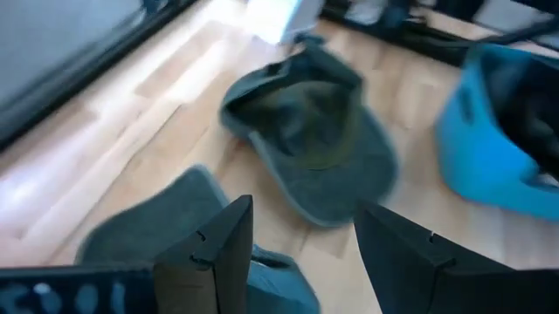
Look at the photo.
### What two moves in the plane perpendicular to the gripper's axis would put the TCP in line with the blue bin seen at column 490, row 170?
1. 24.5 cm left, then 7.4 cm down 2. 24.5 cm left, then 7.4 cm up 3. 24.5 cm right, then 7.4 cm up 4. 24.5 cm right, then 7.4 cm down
4. 24.5 cm right, then 7.4 cm down

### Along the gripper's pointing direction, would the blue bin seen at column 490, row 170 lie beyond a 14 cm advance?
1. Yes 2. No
1. Yes

